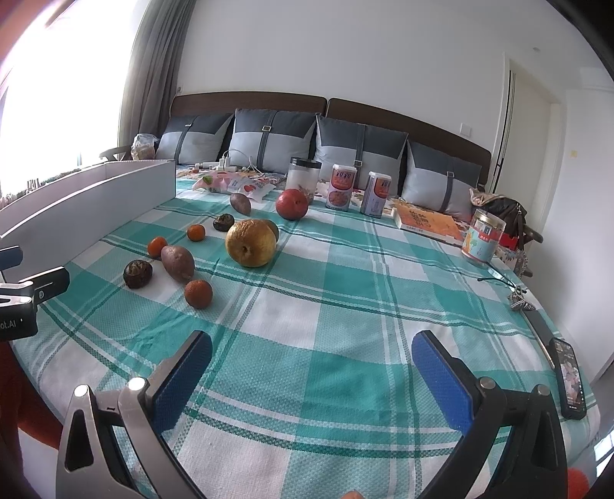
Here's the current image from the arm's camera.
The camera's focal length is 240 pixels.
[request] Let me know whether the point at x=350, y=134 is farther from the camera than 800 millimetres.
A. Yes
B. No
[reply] A
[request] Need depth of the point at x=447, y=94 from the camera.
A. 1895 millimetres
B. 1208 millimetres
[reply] B
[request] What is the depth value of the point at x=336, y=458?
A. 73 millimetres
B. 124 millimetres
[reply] B
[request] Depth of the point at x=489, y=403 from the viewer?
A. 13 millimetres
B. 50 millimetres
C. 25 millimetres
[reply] B
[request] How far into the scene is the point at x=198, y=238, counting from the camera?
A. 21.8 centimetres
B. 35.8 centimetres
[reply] B
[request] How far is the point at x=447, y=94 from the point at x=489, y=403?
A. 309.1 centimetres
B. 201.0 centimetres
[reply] B
